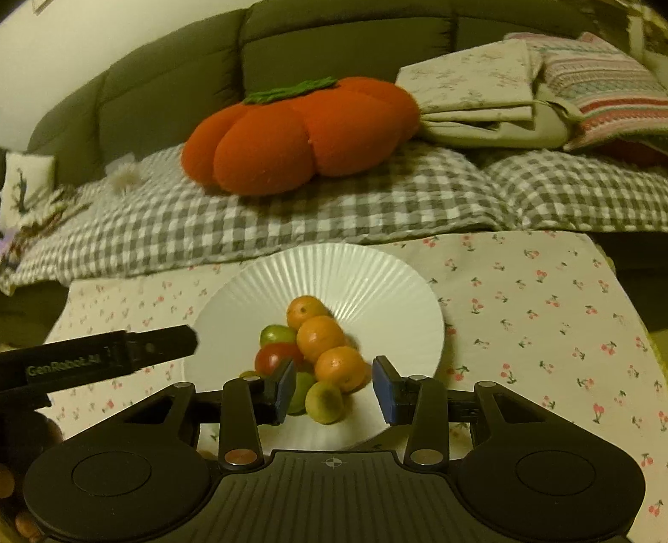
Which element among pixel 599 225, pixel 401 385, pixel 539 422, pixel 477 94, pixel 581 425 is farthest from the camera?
pixel 477 94

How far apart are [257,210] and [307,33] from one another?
24.59 inches

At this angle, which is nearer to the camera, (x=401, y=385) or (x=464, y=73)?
(x=401, y=385)

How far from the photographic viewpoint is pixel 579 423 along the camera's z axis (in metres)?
0.166

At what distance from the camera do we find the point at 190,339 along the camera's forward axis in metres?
0.173

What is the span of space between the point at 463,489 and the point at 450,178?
0.403 m

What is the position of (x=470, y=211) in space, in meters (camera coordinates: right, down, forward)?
(0.154, -0.069, 0.332)

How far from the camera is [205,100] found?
0.758m

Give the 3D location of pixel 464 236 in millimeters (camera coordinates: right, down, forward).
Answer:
(141, -39, 325)

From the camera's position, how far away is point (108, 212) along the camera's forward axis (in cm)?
47.9

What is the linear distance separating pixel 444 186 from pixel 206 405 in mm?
373

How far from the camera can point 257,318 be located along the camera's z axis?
0.946 feet

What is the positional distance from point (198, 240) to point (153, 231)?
8.8cm

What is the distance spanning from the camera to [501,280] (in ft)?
0.962

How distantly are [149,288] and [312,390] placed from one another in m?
0.318

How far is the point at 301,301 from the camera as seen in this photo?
0.273m

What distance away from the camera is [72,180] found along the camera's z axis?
0.848 m

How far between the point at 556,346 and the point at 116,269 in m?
0.571

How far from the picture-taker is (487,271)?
1.000 ft

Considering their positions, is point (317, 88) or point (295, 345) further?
point (317, 88)

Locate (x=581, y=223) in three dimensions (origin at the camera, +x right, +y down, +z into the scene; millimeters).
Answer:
(322, -67, 319)

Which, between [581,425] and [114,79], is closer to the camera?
[581,425]

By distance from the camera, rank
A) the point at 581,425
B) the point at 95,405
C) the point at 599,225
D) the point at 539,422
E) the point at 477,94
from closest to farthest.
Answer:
the point at 539,422
the point at 581,425
the point at 95,405
the point at 599,225
the point at 477,94
